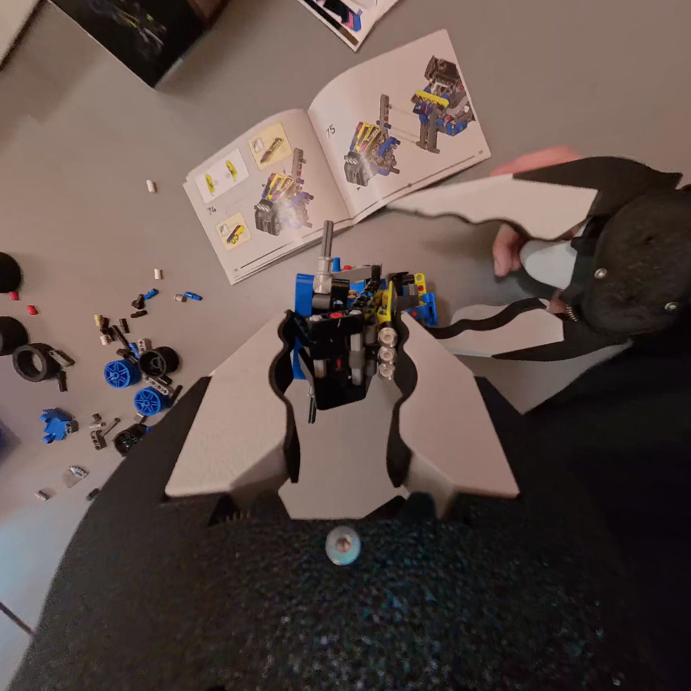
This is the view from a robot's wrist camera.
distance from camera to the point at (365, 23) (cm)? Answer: about 23.6 centimetres
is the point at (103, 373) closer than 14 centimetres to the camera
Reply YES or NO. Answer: NO
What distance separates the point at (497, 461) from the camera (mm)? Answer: about 68 millimetres
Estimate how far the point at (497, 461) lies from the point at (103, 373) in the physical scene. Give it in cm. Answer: about 40.4 centimetres
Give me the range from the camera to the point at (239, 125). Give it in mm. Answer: about 264 millimetres
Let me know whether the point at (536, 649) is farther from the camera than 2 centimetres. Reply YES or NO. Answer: YES
